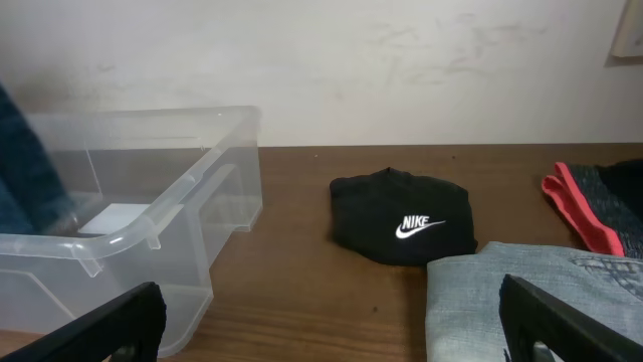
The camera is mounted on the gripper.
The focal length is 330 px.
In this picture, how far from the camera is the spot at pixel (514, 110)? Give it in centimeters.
53.5
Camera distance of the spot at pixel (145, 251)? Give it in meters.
0.216
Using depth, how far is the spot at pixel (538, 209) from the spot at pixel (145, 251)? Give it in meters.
0.435
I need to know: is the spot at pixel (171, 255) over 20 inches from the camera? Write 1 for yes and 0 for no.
0
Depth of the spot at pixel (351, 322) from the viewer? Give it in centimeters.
28.8
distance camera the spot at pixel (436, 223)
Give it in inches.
13.4
